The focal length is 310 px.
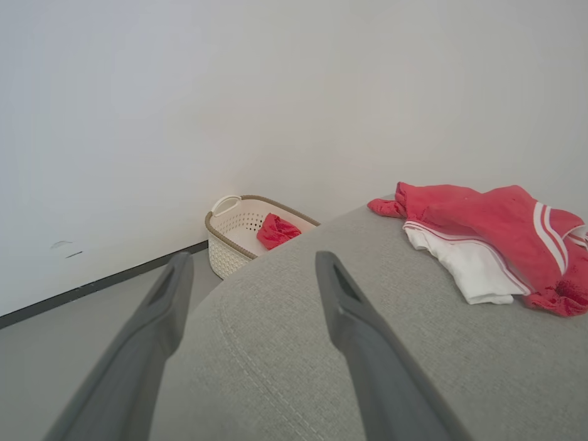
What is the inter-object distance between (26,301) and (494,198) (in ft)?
2.725

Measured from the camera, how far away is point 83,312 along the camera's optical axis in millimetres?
651

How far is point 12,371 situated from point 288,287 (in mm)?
599

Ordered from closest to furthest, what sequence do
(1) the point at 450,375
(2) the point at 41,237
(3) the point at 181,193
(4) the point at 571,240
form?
(1) the point at 450,375 < (4) the point at 571,240 < (2) the point at 41,237 < (3) the point at 181,193

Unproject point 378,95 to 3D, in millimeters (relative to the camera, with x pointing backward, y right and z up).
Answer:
(-743, 197, 295)

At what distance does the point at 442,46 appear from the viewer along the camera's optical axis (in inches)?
24.70

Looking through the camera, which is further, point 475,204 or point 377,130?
point 377,130

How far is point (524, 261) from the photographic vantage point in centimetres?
32.1

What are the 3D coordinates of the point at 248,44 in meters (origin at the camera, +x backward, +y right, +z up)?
(-0.647, -0.098, 0.380)

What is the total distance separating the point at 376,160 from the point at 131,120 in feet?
1.895

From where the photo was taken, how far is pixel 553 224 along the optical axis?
0.338 m

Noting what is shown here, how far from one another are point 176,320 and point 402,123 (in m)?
0.755

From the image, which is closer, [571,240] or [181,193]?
[571,240]

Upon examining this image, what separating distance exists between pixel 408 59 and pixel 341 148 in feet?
0.870

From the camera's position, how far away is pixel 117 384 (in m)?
0.058

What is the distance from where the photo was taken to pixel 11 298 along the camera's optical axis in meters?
0.560

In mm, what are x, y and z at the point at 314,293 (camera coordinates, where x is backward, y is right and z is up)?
(-296, 18, -68)

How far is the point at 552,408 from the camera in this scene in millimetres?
235

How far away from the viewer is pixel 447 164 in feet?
2.321

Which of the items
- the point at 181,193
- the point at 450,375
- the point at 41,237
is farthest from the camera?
the point at 181,193

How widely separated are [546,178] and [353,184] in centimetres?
40.1

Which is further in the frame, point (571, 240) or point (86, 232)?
point (86, 232)

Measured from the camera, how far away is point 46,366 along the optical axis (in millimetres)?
538
